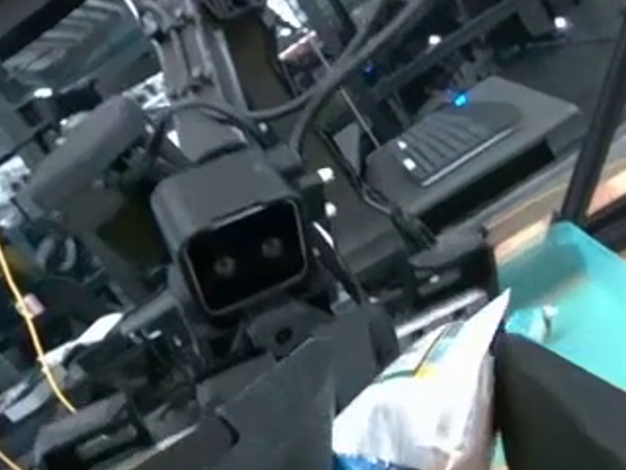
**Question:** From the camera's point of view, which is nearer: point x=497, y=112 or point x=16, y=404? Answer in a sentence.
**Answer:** Pretty sure it's point x=497, y=112.

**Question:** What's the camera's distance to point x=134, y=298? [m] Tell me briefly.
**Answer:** Roughly 1.10 m.

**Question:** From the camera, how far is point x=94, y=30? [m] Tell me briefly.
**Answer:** Close to 2.94 m.

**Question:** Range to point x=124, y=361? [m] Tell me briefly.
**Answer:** 2.14 m, roughly.

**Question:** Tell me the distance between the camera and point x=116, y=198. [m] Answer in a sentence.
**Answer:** That's 0.27 m.

